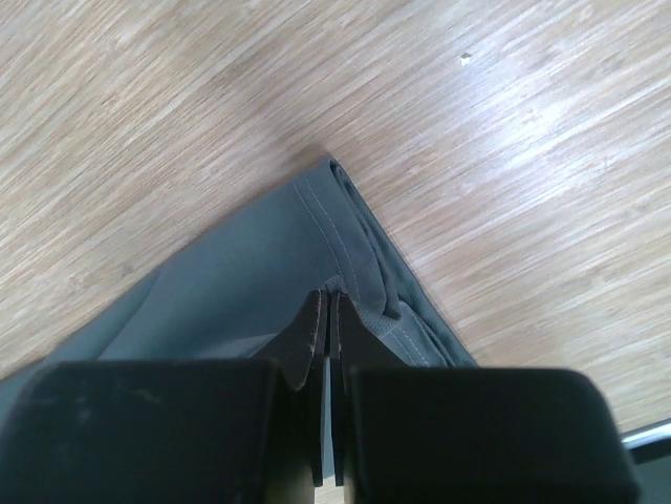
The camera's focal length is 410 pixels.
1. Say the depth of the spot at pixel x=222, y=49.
It's 18.0 cm away.
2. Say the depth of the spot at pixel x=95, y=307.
It's 24.2 cm away.
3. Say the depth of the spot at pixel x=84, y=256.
It's 22.9 cm away.
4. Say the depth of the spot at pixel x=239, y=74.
It's 18.4 cm away.
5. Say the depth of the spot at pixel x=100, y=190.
It's 21.2 cm away.
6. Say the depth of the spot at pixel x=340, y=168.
It's 19.5 cm away.
